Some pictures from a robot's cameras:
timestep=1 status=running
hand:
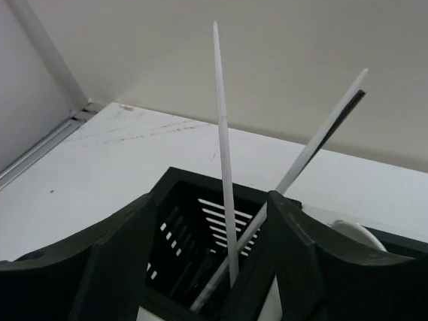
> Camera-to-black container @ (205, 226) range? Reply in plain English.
The estimated depth of the black container @ (205, 226) from the camera is 254 mm.
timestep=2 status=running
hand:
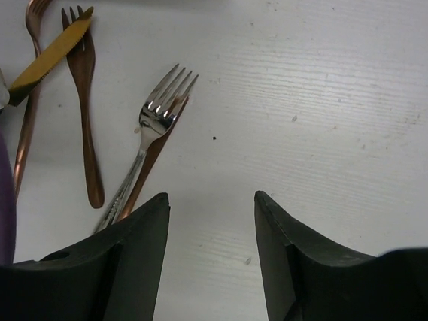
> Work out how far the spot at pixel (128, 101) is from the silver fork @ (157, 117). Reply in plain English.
The direct distance between the spot at pixel (128, 101) and the silver fork @ (157, 117) works out to 31 mm.
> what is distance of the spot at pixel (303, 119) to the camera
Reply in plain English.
The scene depth at the spot at pixel (303, 119) is 235 mm.
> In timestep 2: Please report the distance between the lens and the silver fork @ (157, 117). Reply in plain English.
The distance between the lens and the silver fork @ (157, 117) is 238 mm.
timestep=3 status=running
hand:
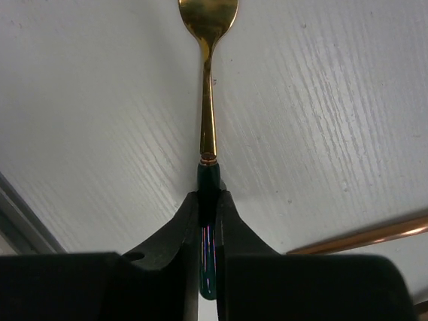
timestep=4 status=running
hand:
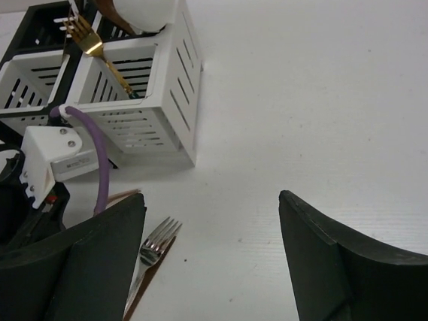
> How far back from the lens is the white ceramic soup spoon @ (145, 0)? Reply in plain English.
The white ceramic soup spoon @ (145, 0) has a depth from the camera of 268 mm.
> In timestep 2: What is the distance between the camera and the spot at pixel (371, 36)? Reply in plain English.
The camera is separated from the spot at pixel (371, 36) by 225 mm.
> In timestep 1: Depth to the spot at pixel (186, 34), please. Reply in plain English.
The camera is separated from the spot at pixel (186, 34) by 390 mm.
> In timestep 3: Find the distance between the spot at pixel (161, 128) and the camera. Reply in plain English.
The depth of the spot at pixel (161, 128) is 139 mm.
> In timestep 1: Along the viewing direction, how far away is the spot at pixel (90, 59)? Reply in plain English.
The estimated depth of the spot at pixel (90, 59) from the camera is 548 mm.
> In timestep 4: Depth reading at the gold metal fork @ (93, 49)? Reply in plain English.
The gold metal fork @ (93, 49) sits 328 mm from the camera.
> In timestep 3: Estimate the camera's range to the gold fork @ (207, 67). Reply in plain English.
The distance from the camera to the gold fork @ (207, 67) is 125 mm.
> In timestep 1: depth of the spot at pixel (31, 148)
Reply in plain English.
The image puts the spot at pixel (31, 148) at a depth of 599 mm.
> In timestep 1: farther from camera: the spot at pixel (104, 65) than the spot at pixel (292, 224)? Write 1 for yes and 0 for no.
1
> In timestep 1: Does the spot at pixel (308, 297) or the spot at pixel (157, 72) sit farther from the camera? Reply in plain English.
Ranking the spot at pixel (308, 297) and the spot at pixel (157, 72) by depth, the farther comes out as the spot at pixel (157, 72).
